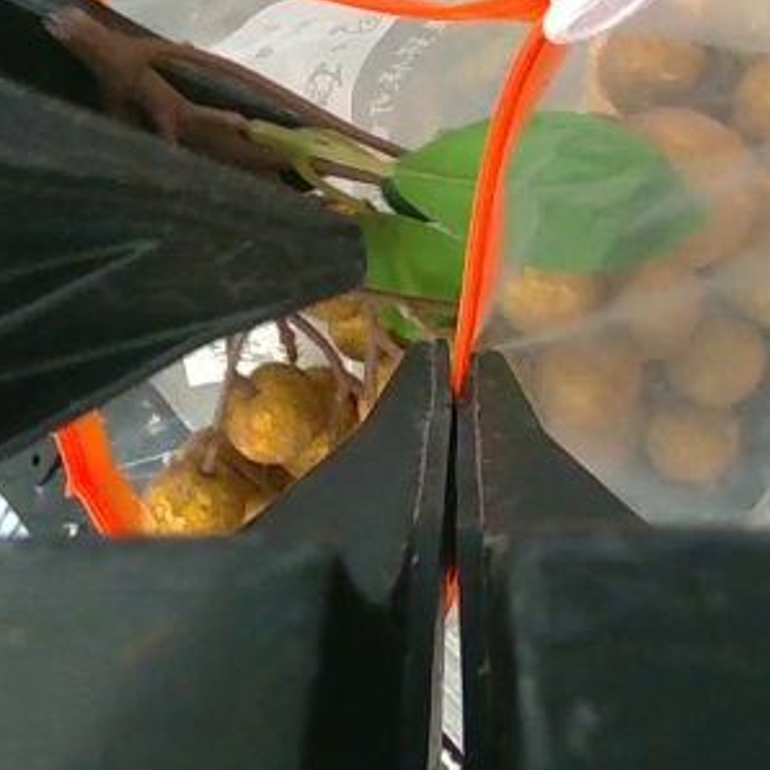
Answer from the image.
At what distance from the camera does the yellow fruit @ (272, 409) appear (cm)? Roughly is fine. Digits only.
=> 21
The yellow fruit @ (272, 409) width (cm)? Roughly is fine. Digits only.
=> 2
